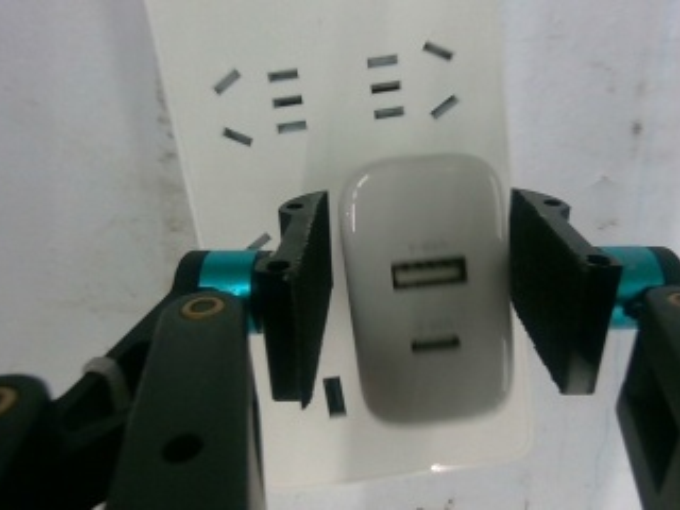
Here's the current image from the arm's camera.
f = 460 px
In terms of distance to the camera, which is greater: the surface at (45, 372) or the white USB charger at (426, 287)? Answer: The surface at (45, 372), by depth.
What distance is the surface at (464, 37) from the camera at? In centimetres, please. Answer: Approximately 11.3 centimetres.
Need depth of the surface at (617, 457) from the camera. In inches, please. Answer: Roughly 6.5 inches from the viewpoint.
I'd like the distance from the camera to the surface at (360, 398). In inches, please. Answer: Depth: 5.3 inches.
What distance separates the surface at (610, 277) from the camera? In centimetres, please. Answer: Around 7.2 centimetres.
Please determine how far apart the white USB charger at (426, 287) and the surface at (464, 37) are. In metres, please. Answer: It comes to 0.064 metres.
